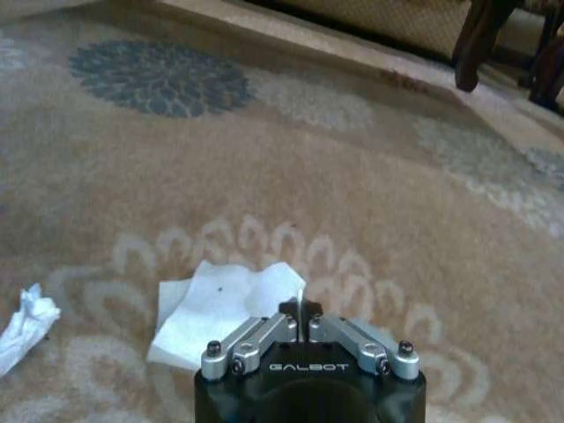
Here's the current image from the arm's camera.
Please report the distance between the lens and the flat white paper located at (211, 308).
=> 25 centimeters
Not the pixel distance, the real one: how far is the flat white paper located at (211, 308) from point (460, 81)?
=> 141 centimeters
Camera-to-point (460, 81) range?
=> 126 centimeters
